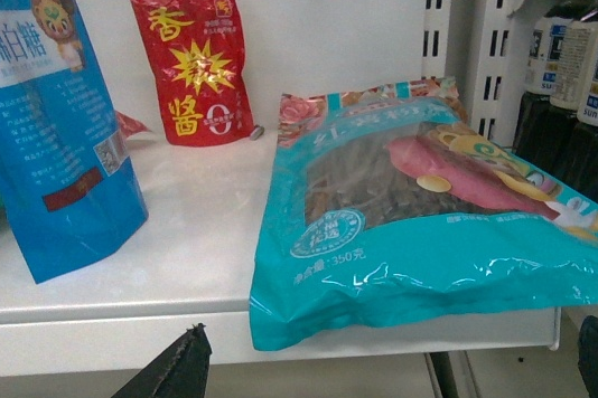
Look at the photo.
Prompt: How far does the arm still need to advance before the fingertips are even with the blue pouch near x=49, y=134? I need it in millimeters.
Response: 163 millimeters

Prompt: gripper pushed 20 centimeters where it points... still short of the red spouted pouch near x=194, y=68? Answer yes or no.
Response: yes

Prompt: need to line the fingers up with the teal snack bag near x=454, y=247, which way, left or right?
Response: right

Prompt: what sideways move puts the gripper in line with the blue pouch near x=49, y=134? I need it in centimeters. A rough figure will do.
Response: 17 centimeters to the left

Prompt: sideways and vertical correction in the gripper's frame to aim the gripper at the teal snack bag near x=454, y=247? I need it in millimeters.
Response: 42 millimeters to the right and 41 millimeters down

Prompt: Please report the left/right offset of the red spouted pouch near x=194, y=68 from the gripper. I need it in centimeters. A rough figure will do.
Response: 16 centimeters to the left

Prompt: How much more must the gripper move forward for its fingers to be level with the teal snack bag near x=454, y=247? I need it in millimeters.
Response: 112 millimeters

